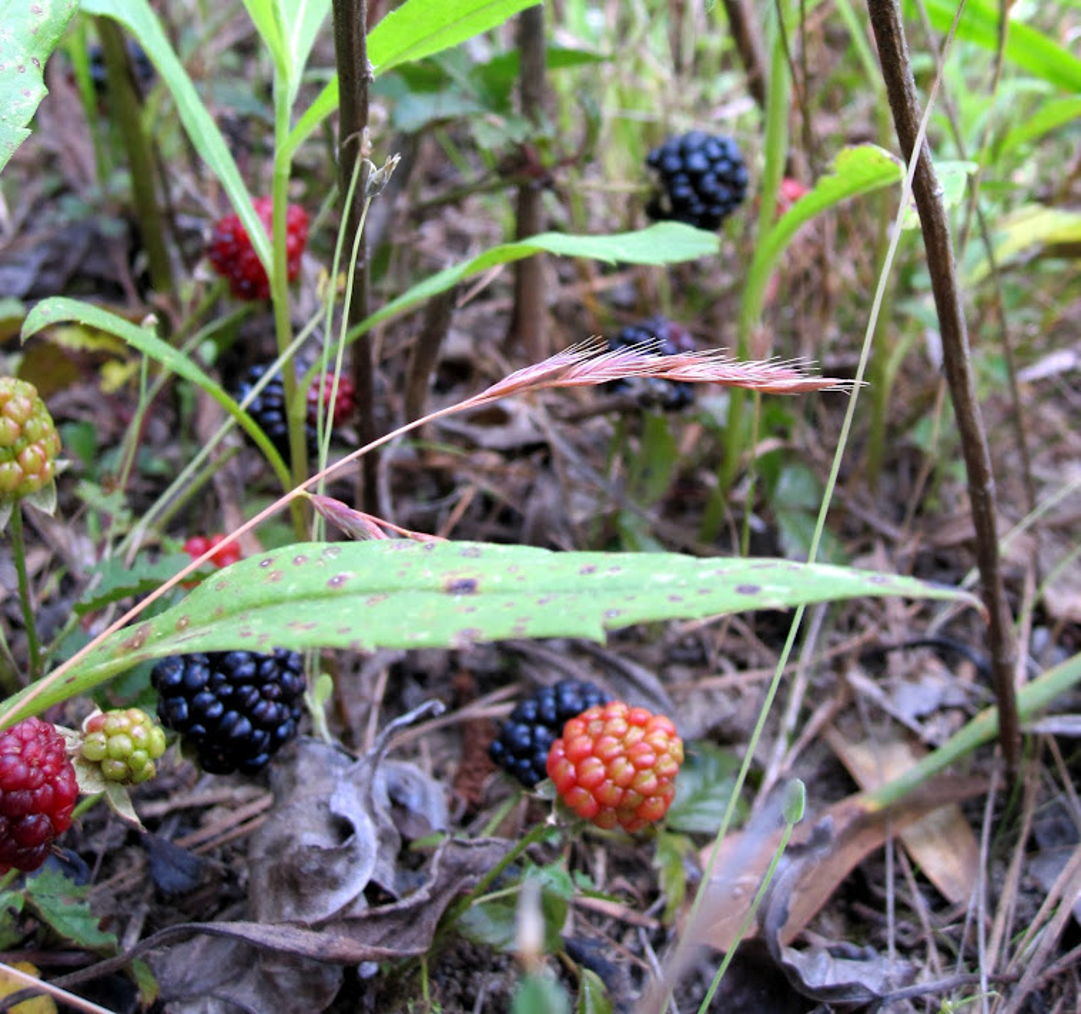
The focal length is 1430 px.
Query: how wide would u say the ripe blackberry located at [231, 705] is
(Unit: meters) Reply in plain English.
Result: The true width of the ripe blackberry located at [231, 705] is 0.017 metres.
Query: how far is the ripe blackberry located at [231, 705] from the blade of fallen dry leaf located at [342, 933] in real life
(Unit: meters) Reply in plain English.
Result: In the real scene, the blade of fallen dry leaf located at [342, 933] and the ripe blackberry located at [231, 705] are separated by 0.030 metres, point to point.
Query: Find the true width of the reddish berry cluster on ground located at [616, 765]. (Unit: meters) Reply in plain English.
Result: The reddish berry cluster on ground located at [616, 765] has a width of 0.015 metres.
Query: how far is the thin vertical stalk located at [529, 196] from the reddish berry cluster on ground located at [616, 765] in real life
(Unit: meters) Reply in plain English.
Result: A string stretched from the reddish berry cluster on ground located at [616, 765] to the thin vertical stalk located at [529, 196] would measure 0.111 metres.
Query: Depth reading at the thin vertical stalk located at [529, 196]? (Unit: meters) Reply in plain English.
Result: From the viewpoint of this photo, the thin vertical stalk located at [529, 196] is 0.243 metres away.
